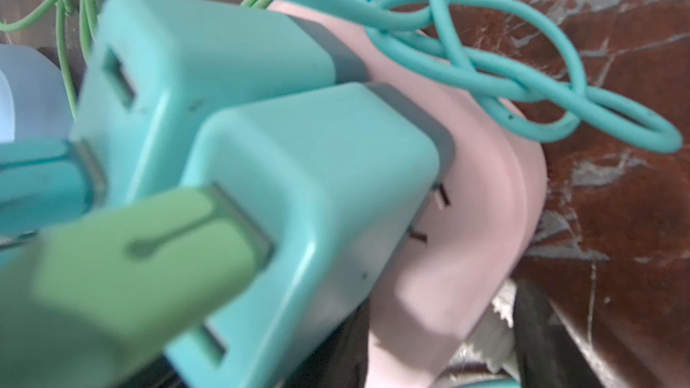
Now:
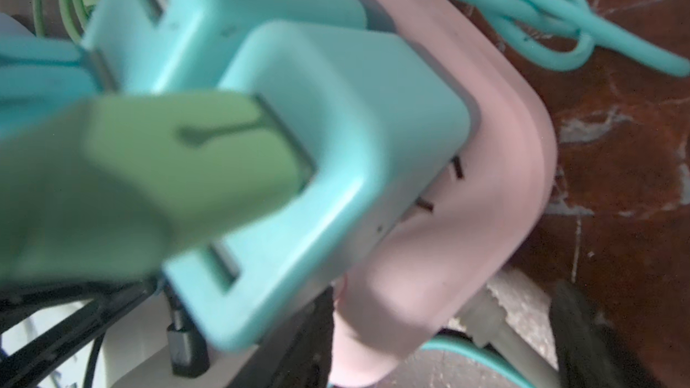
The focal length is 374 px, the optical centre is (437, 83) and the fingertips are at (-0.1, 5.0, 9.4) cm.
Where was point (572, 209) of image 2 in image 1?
[586, 253]
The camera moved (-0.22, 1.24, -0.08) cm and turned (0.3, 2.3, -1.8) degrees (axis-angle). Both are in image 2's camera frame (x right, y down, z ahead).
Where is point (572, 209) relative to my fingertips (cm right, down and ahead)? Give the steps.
Same point in image 1: (586, 253)
Lens distortion: small
With the camera's turn undone = (586, 253) rotated by (-0.3, -2.3, 1.8) degrees = (564, 257)
Disparity in y = 257 − 209 = 48 px
Pixels from centre = 257 − 83 = 174 px
Depth = (focal length × move down − pixels from centre × move ahead) ÷ disparity = (374 × 1.24 − 174 × (-0.08)) ÷ 48 = (463.76 − (-13.92)) ÷ 48 = 477.68 ÷ 48 = 10.0 cm
Right of the camera ≈ 3.6 cm
Down from the camera ≈ 3.1 cm
Offset = (right, down, depth) − fingertips = (3.6, 3.1, 10.0) − (-0.1, 5.0, 9.4) = (3.7, -1.9, 0.6) cm
Between the fingers? maybe
